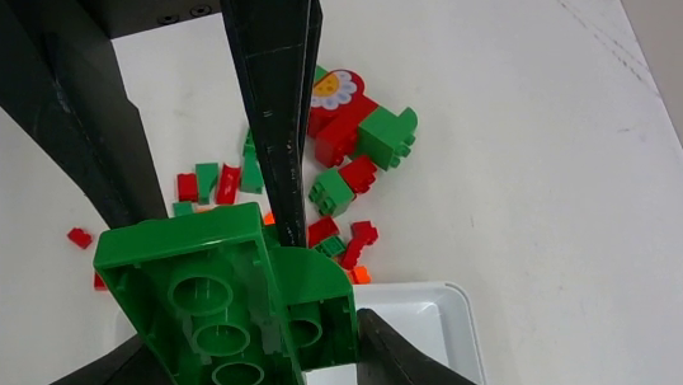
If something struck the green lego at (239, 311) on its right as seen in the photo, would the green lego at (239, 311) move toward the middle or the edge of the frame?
The edge.
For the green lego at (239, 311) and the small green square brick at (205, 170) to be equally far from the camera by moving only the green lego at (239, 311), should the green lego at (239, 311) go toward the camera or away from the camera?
Away from the camera.
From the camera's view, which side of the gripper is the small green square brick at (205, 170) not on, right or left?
Right.
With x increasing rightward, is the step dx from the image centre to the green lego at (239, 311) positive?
No.
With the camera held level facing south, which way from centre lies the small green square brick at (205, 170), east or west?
East.
